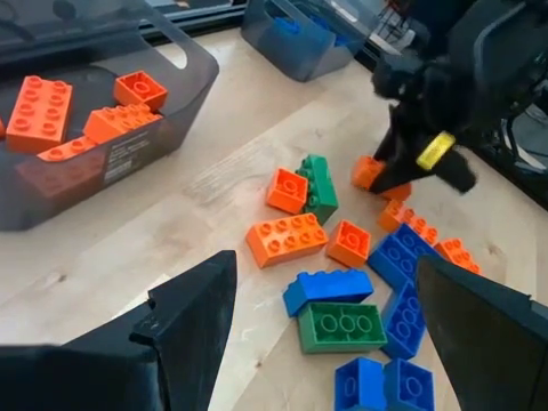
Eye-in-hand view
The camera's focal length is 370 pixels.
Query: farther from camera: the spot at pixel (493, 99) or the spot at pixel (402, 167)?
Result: The spot at pixel (402, 167).
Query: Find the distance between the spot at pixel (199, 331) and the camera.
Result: 7.7 centimetres.
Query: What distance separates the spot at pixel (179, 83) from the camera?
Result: 33.3 centimetres.
